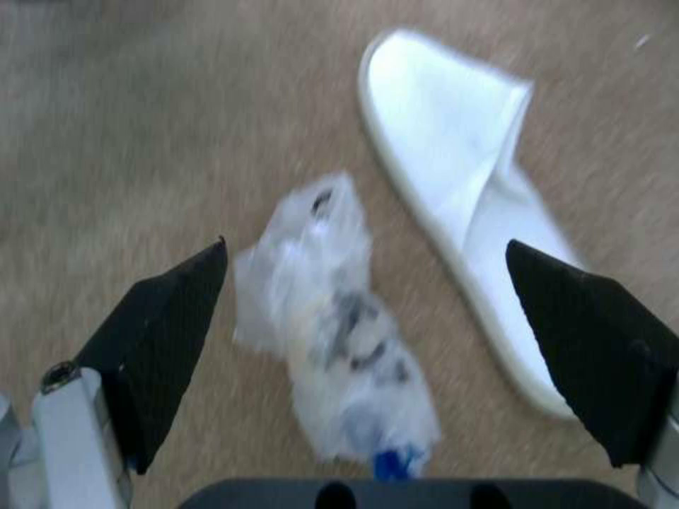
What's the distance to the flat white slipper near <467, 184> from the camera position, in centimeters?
It's 25.3 centimeters away.
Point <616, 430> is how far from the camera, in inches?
It's about 3.1 inches away.
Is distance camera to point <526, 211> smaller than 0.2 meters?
Nope.
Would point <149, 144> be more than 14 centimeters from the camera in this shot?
Yep.
